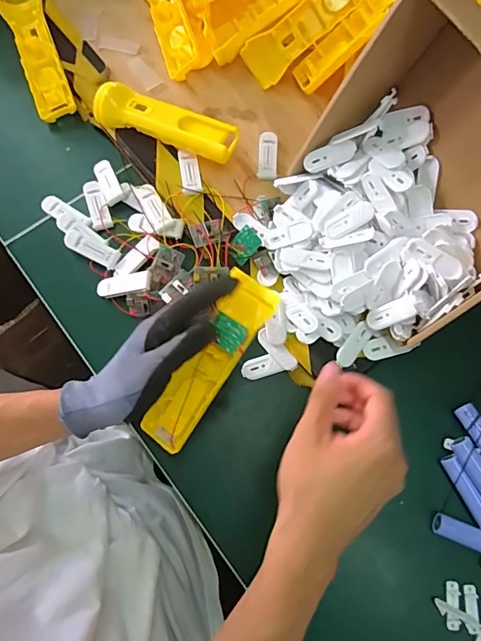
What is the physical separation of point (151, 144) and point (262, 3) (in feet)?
0.657

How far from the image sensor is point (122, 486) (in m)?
0.506

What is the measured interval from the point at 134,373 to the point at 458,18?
0.337 meters

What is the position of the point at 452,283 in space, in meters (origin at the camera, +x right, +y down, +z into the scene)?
(0.180, -0.032, 0.386)

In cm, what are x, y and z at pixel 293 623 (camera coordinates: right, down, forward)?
(3.6, 20.8, 31.3)

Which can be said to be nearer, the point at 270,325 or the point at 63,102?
the point at 270,325

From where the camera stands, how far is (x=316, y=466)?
31.8cm

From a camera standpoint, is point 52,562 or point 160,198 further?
point 160,198

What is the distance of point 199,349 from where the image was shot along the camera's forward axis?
0.378 metres

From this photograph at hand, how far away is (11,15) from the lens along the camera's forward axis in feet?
1.763

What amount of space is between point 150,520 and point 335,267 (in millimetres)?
334

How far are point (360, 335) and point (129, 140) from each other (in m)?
0.329

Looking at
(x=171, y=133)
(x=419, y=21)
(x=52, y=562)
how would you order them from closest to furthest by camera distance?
(x=419, y=21)
(x=52, y=562)
(x=171, y=133)

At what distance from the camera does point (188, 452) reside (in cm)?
43.6

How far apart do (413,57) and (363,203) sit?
122mm

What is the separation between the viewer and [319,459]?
1.048 feet

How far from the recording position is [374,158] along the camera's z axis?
417 millimetres

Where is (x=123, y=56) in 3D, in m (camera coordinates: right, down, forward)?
(-0.137, -0.310, 0.534)

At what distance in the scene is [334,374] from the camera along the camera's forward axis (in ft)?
1.168

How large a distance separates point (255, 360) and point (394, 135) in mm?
245

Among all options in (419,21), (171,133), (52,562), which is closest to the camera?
(419,21)

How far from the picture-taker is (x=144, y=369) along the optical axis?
1.190 ft

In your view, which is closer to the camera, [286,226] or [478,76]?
[478,76]
